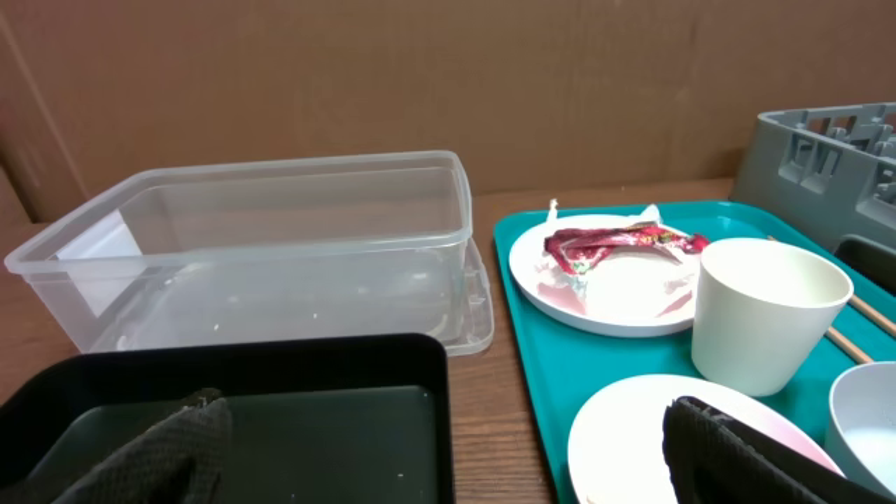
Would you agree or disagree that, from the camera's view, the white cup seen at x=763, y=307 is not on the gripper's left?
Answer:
agree
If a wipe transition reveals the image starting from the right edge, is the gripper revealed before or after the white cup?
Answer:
after
